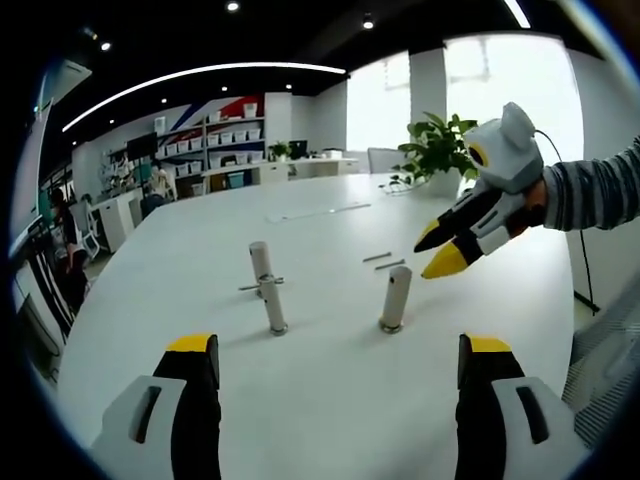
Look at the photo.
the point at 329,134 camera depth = 4.90 metres
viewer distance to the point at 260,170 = 2.67 metres
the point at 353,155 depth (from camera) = 4.09 metres
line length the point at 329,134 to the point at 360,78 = 1.74 metres
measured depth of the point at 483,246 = 0.16 metres
